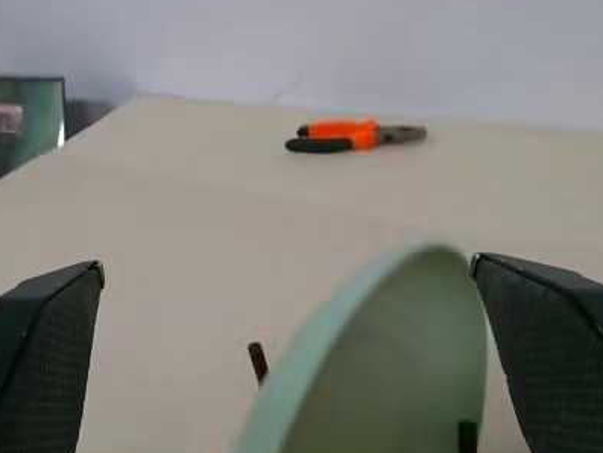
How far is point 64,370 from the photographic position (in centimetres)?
8.0

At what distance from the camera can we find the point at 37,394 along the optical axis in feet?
0.227

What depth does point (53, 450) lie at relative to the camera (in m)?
0.075

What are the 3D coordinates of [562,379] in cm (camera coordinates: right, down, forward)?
(3.4, 2.0, 8.3)

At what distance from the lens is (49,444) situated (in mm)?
73

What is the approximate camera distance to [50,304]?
76mm

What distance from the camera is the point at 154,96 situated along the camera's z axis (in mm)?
879

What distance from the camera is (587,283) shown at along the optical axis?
3.40 inches

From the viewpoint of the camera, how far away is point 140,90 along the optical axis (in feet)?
2.934

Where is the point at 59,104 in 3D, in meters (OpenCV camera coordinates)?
(-0.391, -0.199, 0.935)

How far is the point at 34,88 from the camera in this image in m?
0.956

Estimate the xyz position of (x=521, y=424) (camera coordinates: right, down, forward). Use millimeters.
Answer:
(33, 30, 94)
